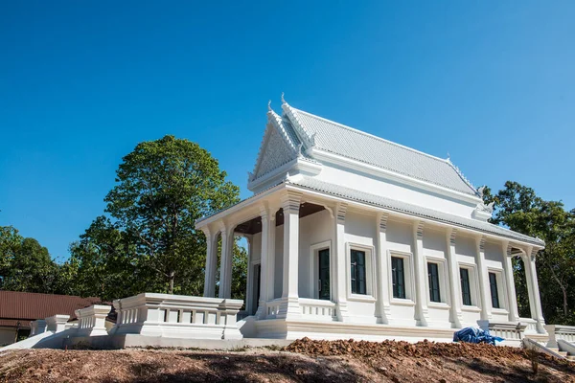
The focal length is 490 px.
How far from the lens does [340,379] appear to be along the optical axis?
845cm

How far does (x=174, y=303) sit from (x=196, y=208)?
15.2 metres

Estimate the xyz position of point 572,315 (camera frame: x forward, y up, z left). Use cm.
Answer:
(3023, -761, -1748)

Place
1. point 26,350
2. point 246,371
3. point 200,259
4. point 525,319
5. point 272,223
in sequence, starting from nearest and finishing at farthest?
1. point 246,371
2. point 26,350
3. point 272,223
4. point 525,319
5. point 200,259

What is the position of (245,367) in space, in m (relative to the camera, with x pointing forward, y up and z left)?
(8.10, -2.89, 0.68)

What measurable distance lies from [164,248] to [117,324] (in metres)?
14.5

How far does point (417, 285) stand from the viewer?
1697 cm

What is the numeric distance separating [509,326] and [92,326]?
42.6 feet

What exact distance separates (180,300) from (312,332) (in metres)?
4.25

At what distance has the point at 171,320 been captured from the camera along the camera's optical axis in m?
10.8

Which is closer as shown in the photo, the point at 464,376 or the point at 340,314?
the point at 464,376

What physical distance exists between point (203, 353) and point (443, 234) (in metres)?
12.2

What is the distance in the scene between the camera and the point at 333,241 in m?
15.3

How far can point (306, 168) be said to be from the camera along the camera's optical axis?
1753 centimetres

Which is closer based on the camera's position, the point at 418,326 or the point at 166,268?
the point at 418,326

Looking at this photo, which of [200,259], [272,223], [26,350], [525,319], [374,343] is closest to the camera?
[26,350]

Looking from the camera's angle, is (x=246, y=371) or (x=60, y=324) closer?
(x=246, y=371)

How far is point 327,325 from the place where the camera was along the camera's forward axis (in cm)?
1380

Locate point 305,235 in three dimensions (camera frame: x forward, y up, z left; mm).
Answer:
(16953, -1499, -609)

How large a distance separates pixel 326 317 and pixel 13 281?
43564mm

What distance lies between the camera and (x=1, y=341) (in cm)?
3506

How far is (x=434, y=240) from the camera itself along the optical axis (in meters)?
18.4

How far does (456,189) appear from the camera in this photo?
22844 millimetres
